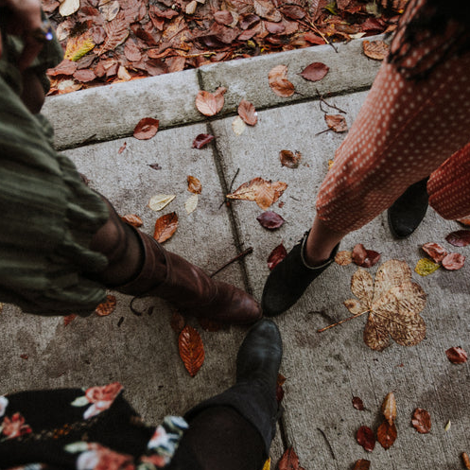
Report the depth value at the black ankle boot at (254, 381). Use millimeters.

~980mm.

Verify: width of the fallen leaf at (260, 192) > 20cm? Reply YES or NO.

NO.

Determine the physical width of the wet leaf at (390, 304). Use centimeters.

~18.0cm.

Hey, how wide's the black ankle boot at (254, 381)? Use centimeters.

~8.2cm.

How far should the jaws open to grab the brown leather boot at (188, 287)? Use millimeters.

~86mm.

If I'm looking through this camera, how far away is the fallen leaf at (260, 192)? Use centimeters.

~118.8cm.

